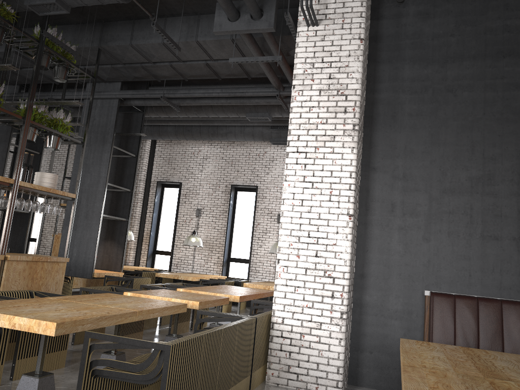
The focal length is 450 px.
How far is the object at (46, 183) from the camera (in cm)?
691.8
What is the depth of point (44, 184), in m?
6.895
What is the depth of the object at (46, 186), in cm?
690.9
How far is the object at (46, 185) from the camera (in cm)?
691.2
